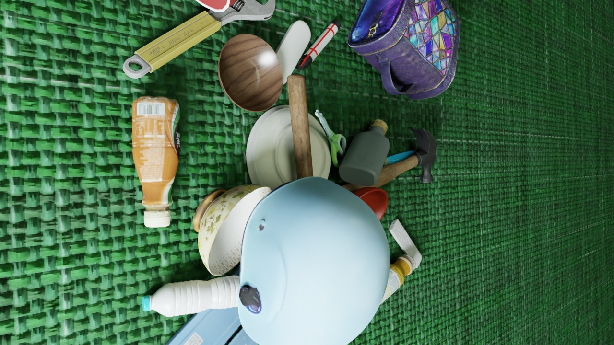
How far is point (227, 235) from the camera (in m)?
0.590
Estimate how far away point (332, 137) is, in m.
0.752
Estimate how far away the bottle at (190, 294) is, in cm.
60.5
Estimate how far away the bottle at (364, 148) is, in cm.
84.0
